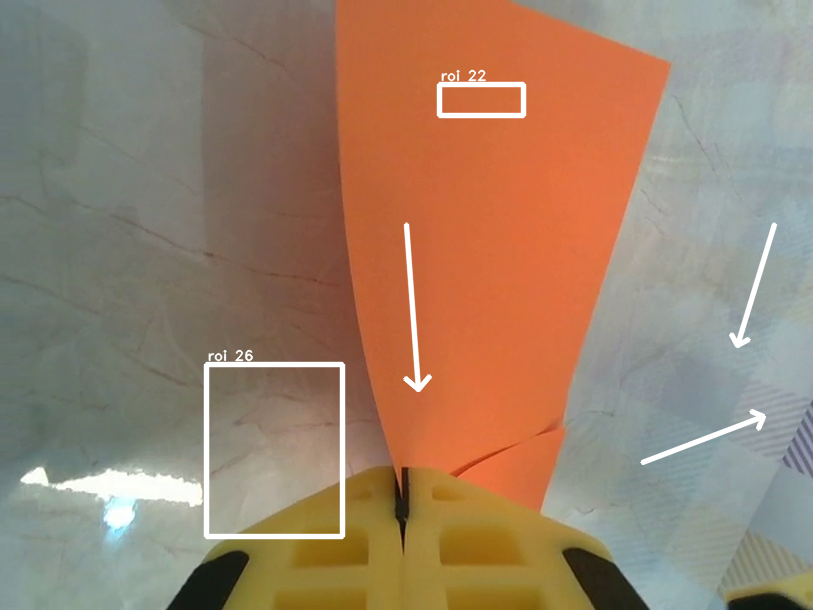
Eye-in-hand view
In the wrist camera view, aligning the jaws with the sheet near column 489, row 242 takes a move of 0.022 m right and 0.031 m up.
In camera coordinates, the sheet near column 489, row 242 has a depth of 0.127 m.
